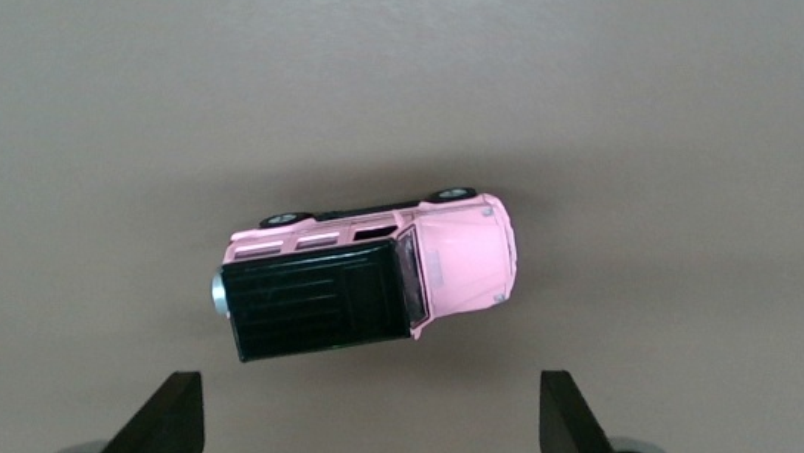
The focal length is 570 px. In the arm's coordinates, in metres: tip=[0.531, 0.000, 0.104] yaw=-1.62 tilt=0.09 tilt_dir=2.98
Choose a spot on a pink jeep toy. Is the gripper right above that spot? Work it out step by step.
Pink jeep toy: at (366, 279)
Where the gripper would land: (384, 292)
Offset right in the picture ~ -0.007 m
Offset up in the picture ~ 0.006 m
Picture right, in the arm's axes = (cos(yaw), sin(yaw)) = (cos(-1.62), sin(-1.62)) = (-0.049, -0.999)
Picture up, in the arm's axes = (-sin(yaw), cos(yaw)) = (0.999, -0.049)
Move = offset right * picture right + offset up * picture up = -0.007 * (-0.049, -0.999) + 0.006 * (0.999, -0.049) = (0.006, 0.007) m
Target = tip + move = (0.531, 0.000) + (0.006, 0.007) = (0.537, 0.007) m
Length of the move = sqrt(0.006**2 + 0.007**2) = 0.009 m
Lined up (within 0.02 m)? 0.009 < 0.02, so yes
